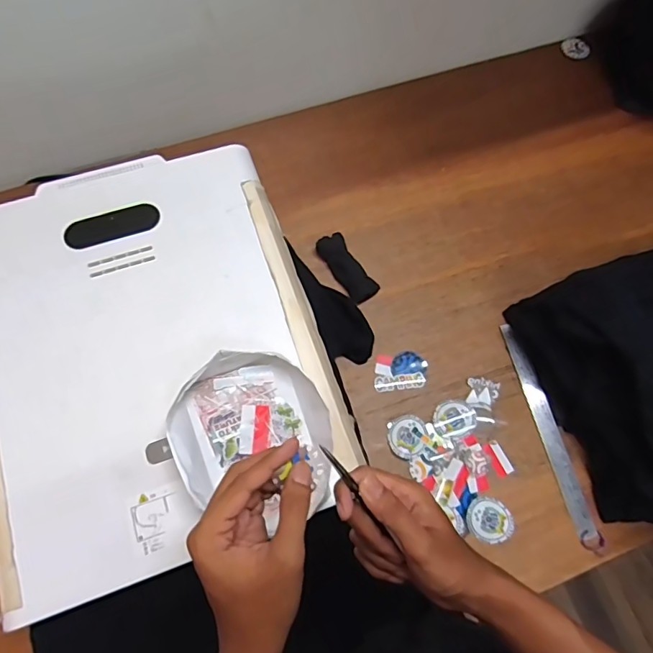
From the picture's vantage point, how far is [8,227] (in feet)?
2.08

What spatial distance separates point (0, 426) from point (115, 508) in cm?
16.4

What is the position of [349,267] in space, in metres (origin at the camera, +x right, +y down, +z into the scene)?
(0.038, -0.096, 0.797)

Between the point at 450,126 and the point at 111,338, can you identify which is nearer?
the point at 111,338

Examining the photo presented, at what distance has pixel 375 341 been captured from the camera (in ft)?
2.54

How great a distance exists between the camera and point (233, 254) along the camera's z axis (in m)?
0.63

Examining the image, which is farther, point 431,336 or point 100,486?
point 431,336

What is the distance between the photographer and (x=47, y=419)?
55.5 cm

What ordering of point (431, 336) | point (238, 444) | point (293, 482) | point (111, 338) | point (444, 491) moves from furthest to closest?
1. point (431, 336)
2. point (444, 491)
3. point (111, 338)
4. point (238, 444)
5. point (293, 482)

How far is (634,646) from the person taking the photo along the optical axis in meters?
1.31

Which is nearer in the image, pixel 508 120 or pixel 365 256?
pixel 365 256

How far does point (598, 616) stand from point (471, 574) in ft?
4.20

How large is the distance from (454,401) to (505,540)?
7.94 inches

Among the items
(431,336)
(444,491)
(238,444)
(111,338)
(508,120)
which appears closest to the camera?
(238,444)

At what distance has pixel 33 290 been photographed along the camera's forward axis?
1.976ft

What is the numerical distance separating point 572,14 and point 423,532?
42.57 inches

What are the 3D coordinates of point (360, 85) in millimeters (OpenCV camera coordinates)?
(80, -563, 1138)

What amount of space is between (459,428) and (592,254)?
1.292 feet

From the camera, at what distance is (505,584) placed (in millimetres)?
374

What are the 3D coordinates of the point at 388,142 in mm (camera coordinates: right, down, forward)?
(119, -351, 928)

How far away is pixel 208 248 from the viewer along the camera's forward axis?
634mm

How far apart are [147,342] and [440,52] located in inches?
35.54

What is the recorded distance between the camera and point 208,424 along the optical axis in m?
0.55
